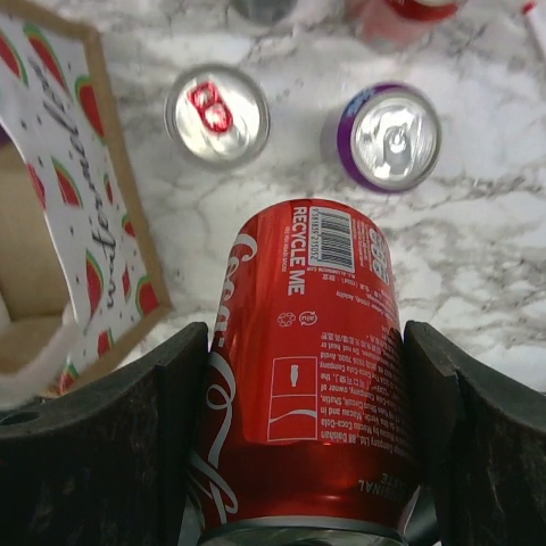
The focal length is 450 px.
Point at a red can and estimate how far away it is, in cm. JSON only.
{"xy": [302, 455], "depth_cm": 10.0}
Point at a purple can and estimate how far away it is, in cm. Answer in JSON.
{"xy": [386, 137], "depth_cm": 25.4}
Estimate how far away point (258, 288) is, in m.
0.137
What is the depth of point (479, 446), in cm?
7.9
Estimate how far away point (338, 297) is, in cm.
13.2
